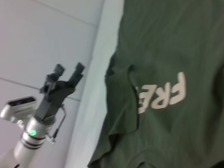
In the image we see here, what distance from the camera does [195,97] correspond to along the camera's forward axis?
30.7cm

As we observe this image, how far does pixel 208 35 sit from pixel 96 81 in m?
0.579

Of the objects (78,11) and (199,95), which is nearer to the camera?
(199,95)

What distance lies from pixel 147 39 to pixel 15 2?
0.752 metres

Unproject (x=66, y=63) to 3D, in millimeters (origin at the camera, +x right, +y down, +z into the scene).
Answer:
(-207, -93, 1056)

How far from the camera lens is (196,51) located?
34.4 centimetres

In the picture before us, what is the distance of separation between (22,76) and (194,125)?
0.830 metres

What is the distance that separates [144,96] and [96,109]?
363 mm

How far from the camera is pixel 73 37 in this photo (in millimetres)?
1101

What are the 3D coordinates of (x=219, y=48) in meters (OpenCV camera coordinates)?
(0.128, -0.042, 0.276)

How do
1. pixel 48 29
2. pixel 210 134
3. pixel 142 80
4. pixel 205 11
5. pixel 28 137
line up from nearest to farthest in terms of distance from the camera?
pixel 210 134
pixel 205 11
pixel 142 80
pixel 28 137
pixel 48 29

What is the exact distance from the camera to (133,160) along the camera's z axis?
40.9 cm

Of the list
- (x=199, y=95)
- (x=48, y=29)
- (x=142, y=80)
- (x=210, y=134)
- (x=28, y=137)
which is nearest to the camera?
(x=210, y=134)

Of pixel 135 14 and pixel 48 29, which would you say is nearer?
pixel 135 14

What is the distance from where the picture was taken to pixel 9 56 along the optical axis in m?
0.965

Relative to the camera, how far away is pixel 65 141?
961 mm

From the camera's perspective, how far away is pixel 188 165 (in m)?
0.274

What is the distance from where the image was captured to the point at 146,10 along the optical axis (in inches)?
23.18

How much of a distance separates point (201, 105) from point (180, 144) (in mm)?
58

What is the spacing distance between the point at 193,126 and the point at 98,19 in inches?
38.53

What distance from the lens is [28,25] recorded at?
1.029 meters

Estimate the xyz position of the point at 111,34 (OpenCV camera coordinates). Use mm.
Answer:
(-4, -188, 876)

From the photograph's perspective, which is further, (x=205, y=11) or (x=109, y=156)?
(x=109, y=156)
